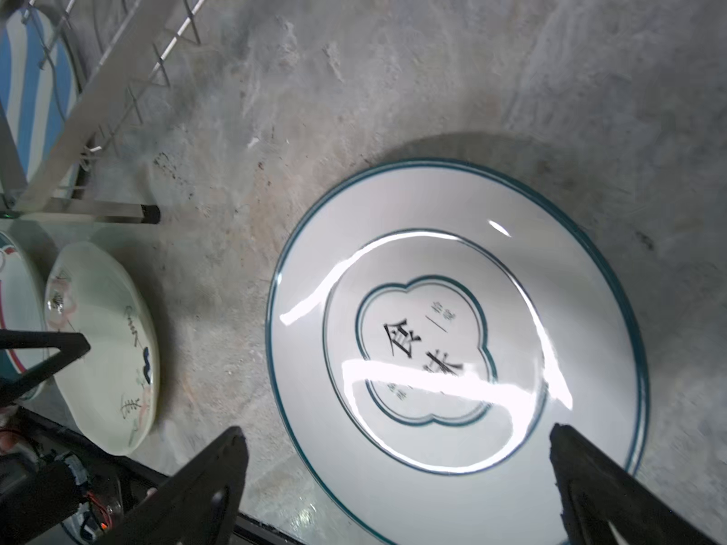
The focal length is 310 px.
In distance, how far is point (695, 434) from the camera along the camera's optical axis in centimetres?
11.7

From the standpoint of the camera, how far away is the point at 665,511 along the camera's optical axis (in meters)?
0.057

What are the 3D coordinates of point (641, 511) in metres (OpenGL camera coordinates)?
(0.057, -0.046, -0.057)

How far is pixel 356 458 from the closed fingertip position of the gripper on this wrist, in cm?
12.1

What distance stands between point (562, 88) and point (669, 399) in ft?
0.453

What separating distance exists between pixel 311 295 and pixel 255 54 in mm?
160

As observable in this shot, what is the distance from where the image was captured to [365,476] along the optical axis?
0.193m

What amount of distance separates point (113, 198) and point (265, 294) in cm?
21.0

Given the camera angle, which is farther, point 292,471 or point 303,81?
point 292,471

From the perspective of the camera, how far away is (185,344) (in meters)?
0.295

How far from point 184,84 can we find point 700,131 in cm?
32.4

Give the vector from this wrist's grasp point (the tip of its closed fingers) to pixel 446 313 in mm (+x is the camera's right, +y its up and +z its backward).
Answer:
(37, 28, -72)

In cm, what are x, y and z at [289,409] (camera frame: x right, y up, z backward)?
(-4.7, -8.5, -21.0)

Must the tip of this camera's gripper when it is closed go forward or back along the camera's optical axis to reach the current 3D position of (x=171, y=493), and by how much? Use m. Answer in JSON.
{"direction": "back", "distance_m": 0.022}

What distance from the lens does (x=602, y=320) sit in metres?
0.116

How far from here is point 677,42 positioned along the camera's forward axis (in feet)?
0.353

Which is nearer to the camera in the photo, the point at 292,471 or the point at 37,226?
the point at 292,471

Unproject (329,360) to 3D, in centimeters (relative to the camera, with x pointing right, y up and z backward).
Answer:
(-2.1, -5.4, -20.6)

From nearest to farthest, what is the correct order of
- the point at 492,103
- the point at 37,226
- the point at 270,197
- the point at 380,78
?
the point at 492,103 < the point at 380,78 < the point at 270,197 < the point at 37,226

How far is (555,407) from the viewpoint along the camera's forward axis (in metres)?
0.140

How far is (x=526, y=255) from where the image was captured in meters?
0.133

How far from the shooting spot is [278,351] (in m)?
0.210

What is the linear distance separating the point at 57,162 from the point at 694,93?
31.6cm

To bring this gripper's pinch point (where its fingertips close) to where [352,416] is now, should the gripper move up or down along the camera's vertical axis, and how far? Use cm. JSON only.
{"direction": "down", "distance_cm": 3.8}

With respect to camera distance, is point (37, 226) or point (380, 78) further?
point (37, 226)

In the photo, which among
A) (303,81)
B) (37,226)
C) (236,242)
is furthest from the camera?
(37,226)

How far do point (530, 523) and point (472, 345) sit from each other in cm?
8.8
